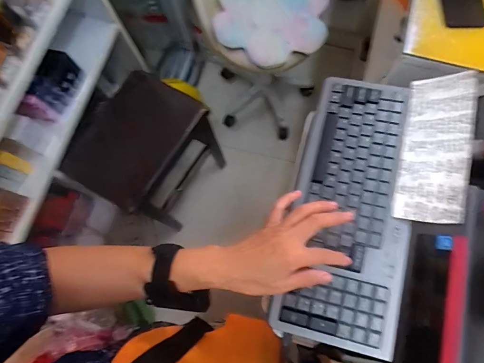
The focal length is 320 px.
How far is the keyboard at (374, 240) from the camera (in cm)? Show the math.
Opposite edges: (373, 85), (329, 345)
True size ~ 38.0 cm
Size in the image = sqrt((373 - 329)**2 + (345 - 85)**2) = 264 px
Depth = focal length * true size / size in the image = 320 * 38.0 / 264 = 46.1 cm
